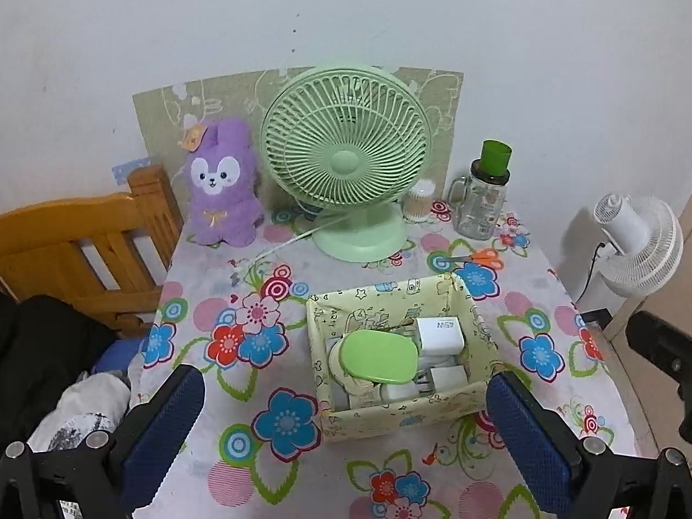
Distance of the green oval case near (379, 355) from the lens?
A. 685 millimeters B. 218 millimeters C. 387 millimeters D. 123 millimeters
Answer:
C
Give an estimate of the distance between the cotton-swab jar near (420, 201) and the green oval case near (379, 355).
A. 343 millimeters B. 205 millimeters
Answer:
A
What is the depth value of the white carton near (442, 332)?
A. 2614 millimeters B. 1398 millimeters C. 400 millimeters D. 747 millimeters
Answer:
C
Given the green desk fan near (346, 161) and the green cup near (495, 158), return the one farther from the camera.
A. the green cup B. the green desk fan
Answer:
A
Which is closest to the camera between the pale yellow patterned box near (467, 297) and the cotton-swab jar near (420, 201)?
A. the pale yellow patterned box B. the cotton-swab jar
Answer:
A
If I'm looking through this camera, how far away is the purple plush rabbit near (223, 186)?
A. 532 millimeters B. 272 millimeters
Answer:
A
